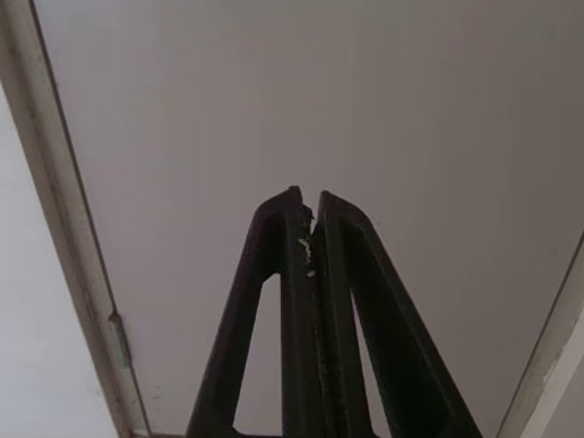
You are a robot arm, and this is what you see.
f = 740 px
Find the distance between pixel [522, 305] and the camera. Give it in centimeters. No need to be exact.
About 83 centimeters
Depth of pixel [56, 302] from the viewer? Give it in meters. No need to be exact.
About 0.82 meters
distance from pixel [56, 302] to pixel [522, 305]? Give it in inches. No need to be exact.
About 21 inches
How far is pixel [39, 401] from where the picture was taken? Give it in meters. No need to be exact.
About 0.98 meters
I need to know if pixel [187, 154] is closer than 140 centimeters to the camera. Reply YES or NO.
YES
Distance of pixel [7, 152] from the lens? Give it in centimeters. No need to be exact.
About 67 centimeters
